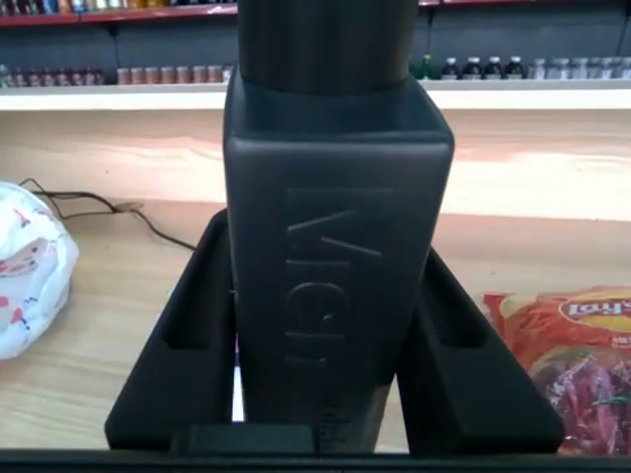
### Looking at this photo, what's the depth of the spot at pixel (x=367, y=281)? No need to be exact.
about 0.08 m

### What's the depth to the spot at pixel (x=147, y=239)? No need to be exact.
about 0.53 m

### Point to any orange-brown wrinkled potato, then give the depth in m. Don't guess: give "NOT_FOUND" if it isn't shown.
NOT_FOUND

